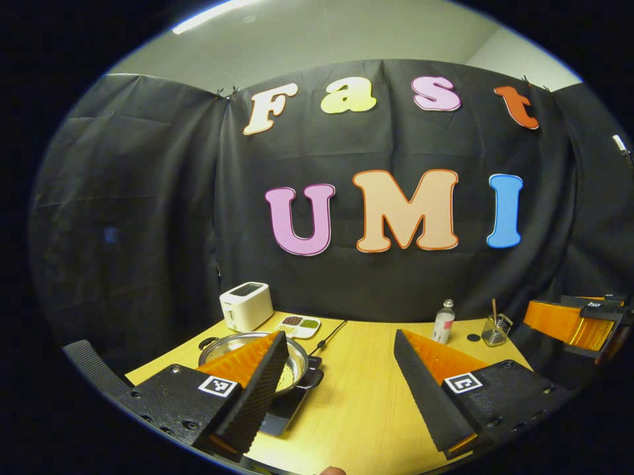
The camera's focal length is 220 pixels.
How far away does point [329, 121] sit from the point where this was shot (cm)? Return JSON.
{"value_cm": 72.3}
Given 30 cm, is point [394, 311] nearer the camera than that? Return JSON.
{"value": false}
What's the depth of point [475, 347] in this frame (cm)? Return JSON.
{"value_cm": 46.2}
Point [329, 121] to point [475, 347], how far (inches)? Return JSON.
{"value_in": 42.9}
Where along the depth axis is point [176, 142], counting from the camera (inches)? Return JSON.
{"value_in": 30.3}
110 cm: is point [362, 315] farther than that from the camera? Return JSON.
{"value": false}
